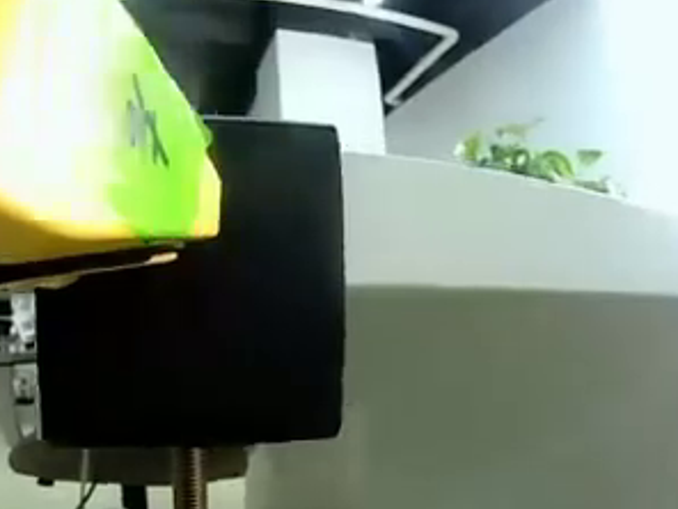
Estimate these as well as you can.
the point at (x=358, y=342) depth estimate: 8.7 cm
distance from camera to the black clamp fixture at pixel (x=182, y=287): 6.7 cm
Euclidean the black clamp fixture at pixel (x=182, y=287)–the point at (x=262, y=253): 1.3 cm
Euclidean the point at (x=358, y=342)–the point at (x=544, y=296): 4.4 cm
